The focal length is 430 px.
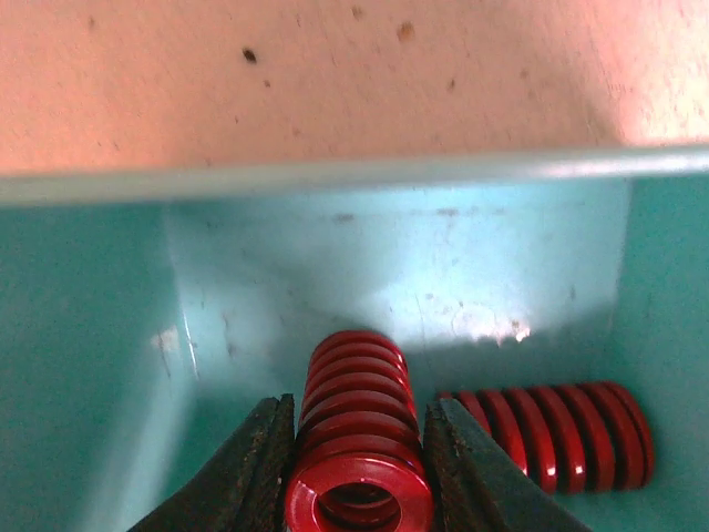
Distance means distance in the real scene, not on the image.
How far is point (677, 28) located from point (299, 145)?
0.099 m

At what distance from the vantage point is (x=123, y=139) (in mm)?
113

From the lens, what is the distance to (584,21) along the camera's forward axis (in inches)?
4.13

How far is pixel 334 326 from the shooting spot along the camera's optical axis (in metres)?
0.128

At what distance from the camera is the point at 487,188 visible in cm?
11.5

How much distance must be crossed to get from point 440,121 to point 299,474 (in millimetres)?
90

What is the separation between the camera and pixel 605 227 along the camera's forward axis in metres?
0.119

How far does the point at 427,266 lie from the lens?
0.122m

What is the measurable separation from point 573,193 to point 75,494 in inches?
5.24

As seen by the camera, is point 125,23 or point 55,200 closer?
point 55,200

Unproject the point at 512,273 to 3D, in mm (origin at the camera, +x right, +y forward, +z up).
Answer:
(43, 123, -1)

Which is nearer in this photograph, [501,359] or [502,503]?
[502,503]

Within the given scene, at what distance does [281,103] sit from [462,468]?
0.093 m

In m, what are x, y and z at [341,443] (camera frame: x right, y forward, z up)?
(-0.004, 0.083, -0.033)

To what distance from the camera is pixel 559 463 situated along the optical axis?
112mm

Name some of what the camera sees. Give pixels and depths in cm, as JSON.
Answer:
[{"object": "red large spring", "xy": [357, 438], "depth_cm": 8.4}]

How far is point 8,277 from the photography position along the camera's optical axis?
68 mm

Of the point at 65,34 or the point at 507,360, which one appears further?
the point at 507,360
